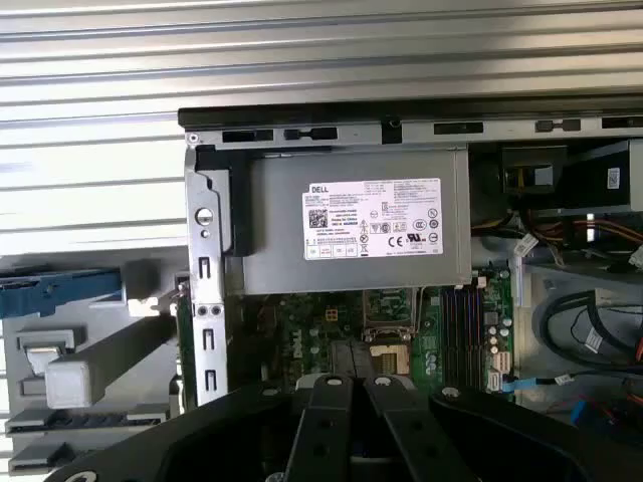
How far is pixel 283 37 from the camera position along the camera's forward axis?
367 millimetres

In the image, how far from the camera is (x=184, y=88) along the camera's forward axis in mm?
369

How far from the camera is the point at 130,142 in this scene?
37.1cm

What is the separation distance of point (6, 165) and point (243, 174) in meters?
0.30

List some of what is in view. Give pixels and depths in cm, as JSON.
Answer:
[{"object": "square CPU socket", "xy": [386, 335], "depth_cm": 37.1}, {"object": "green motherboard", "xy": [302, 321], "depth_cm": 36.9}, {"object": "grey power supply", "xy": [357, 221], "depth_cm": 22.3}]

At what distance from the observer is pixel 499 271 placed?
1.215 ft

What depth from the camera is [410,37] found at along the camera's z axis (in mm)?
367

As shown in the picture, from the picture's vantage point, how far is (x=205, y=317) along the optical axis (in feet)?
0.68

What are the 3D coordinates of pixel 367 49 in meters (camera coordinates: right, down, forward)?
(0.042, -0.183, 0.367)

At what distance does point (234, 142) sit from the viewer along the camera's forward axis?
0.687 ft

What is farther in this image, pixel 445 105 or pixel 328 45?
pixel 328 45

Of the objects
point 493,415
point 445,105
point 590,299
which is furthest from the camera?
point 590,299

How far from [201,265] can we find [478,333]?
27.1 centimetres

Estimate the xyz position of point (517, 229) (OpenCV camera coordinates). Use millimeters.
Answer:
(181, -15, 366)

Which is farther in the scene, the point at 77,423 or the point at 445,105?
the point at 77,423

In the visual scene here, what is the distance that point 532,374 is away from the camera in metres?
0.39

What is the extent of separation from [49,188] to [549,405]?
0.53 metres

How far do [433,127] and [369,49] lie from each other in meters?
0.20
